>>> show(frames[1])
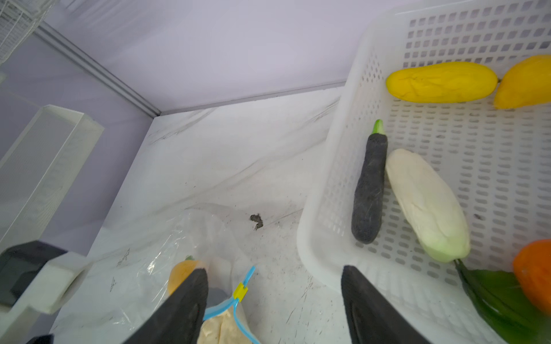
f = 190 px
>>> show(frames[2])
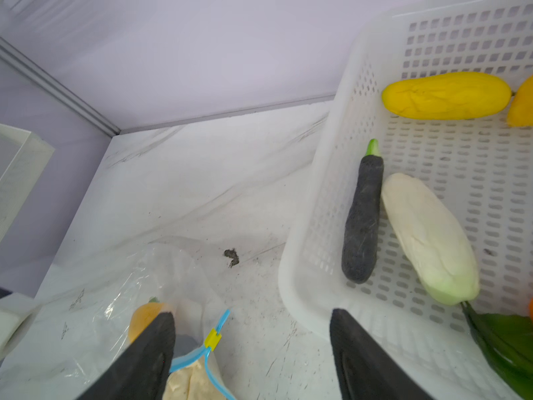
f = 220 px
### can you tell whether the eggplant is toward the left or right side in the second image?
Right.

